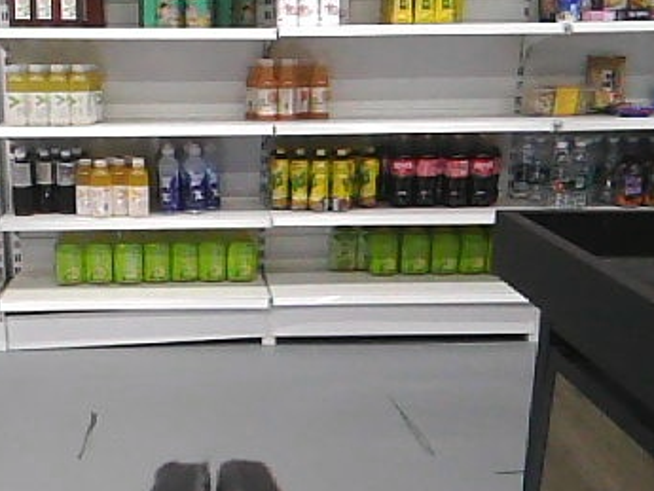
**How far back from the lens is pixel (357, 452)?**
Approx. 228.6cm

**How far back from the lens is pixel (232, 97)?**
Approx. 319.6cm

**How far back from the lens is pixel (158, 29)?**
Approx. 280.6cm

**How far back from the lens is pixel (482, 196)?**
Approx. 320.0cm

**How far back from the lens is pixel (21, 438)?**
Approx. 225.3cm

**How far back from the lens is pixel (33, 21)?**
Approx. 277.7cm

